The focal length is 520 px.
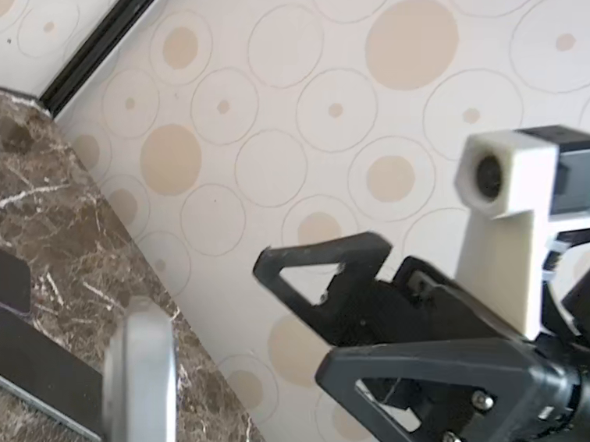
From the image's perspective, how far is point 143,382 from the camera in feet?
0.235

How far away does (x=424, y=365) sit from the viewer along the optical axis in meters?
0.226

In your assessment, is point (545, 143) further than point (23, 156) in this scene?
No

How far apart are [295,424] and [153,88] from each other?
20.52 inches

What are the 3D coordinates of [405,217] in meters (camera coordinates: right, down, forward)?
(0.130, -0.002, 0.756)

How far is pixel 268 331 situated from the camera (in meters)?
0.789

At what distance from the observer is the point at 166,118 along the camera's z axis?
0.802 meters

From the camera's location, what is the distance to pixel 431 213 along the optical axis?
75.0 centimetres

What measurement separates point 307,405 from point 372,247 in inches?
20.84

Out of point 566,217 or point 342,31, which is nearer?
point 566,217

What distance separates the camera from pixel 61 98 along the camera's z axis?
0.790 meters

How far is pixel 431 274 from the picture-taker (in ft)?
1.026

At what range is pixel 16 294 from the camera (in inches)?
17.19

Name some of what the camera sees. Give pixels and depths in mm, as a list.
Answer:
- phone [146,423]: 71 mm

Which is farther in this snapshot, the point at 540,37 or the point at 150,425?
the point at 540,37

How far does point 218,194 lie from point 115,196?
0.175m

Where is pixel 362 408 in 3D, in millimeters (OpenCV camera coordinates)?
(25, 72, 227)

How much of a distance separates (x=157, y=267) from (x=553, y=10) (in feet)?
1.892
